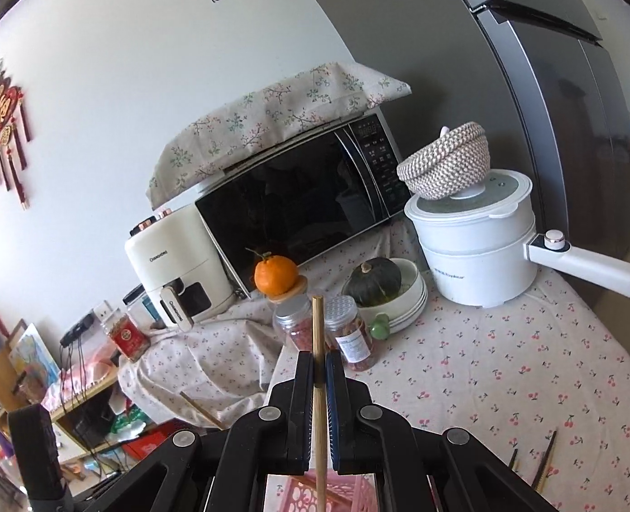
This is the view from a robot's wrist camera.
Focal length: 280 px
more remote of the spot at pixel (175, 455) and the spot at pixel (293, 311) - the spot at pixel (293, 311)
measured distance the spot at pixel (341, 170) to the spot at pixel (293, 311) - 0.335 metres
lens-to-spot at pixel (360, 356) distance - 0.410 metres
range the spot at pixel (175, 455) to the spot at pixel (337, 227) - 0.590 metres
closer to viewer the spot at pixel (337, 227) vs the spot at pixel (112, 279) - the spot at pixel (337, 227)
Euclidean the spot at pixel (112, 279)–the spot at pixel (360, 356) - 0.924 metres
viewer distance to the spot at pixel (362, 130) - 0.568 metres
